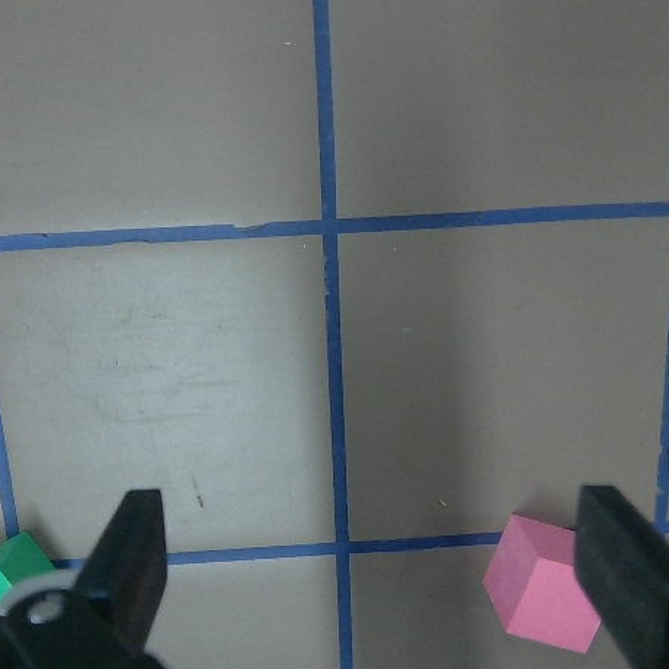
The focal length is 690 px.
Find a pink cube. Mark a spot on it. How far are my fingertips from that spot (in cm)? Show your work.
Where the fingertips would meet: pixel (369, 500), depth ≈ 15.9 cm
Pink cube: pixel (537, 596), depth ≈ 45.7 cm
Forward = object depth - fingertip depth = 45.7 - 15.9 = 29.8 cm
Right of the fingertips ≈ 13.4 cm
Down from the fingertips ≈ 13.6 cm
Straight-line distance = sqrt(forward^2 + right^2 + down^2) = sqrt(29.8^2 + 13.4^2 + 13.6^2) = 35.4 cm
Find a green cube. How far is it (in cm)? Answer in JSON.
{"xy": [16, 559], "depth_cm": 47.7}
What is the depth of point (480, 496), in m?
0.506
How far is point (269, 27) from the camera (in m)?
0.430
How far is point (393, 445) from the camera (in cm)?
49.5
